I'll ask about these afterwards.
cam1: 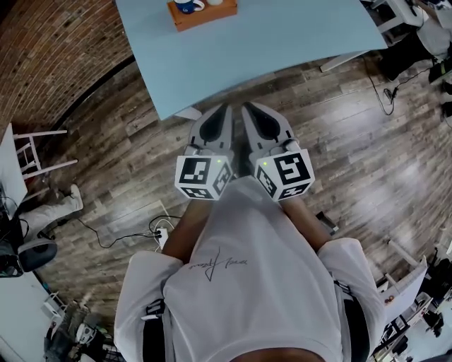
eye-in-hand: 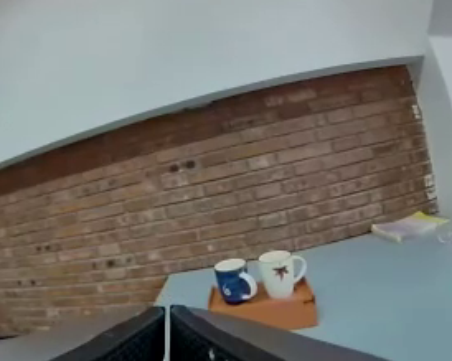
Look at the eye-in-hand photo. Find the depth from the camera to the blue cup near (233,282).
20.6 inches
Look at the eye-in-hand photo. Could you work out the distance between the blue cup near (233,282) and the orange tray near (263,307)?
3.3 inches
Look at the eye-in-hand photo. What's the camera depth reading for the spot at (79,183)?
38.6 inches
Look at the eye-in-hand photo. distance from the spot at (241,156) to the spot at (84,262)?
33.2 inches
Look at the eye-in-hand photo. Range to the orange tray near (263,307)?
20.1 inches
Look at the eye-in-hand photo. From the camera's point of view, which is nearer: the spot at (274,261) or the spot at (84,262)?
the spot at (274,261)
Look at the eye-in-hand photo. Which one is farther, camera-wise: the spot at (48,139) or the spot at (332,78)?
the spot at (332,78)
